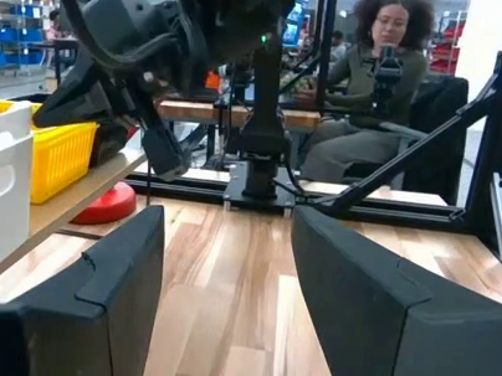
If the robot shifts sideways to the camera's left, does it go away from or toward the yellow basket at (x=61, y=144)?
toward
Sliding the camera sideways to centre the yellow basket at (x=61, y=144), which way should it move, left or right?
left
